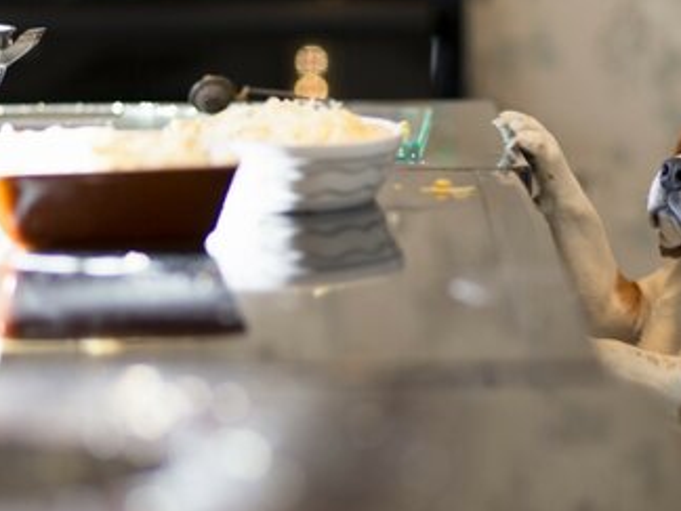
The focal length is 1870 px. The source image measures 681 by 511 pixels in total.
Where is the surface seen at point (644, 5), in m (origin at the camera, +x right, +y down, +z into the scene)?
(0.66, -0.54, 4.03)

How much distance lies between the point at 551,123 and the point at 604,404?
129 inches

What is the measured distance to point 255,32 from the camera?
12.3 feet

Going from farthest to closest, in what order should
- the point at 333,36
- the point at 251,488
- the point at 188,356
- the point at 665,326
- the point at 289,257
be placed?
1. the point at 333,36
2. the point at 665,326
3. the point at 289,257
4. the point at 188,356
5. the point at 251,488

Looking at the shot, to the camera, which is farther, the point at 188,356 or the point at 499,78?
the point at 499,78

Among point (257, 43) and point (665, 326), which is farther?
point (257, 43)

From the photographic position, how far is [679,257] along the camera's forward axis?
6.53 ft

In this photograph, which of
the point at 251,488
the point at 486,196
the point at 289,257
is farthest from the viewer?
the point at 486,196

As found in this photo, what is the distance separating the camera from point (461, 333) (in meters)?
0.97

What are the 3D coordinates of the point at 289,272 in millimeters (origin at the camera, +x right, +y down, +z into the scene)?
(-32, 10, 1161)

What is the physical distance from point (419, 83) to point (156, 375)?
293 cm

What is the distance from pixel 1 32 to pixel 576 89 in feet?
8.11

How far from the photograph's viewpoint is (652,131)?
4.05m

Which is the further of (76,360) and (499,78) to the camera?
(499,78)

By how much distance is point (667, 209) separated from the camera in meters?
1.94

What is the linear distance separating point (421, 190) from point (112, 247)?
0.33 meters

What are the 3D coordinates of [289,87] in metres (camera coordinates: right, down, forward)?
(-0.10, -0.34, 3.76)

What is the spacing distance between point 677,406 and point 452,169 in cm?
31

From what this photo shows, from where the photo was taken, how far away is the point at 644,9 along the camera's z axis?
159 inches

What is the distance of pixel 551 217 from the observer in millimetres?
1952

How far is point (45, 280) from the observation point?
1.17m

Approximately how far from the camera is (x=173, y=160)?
126cm

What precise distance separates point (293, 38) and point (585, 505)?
10.2 feet
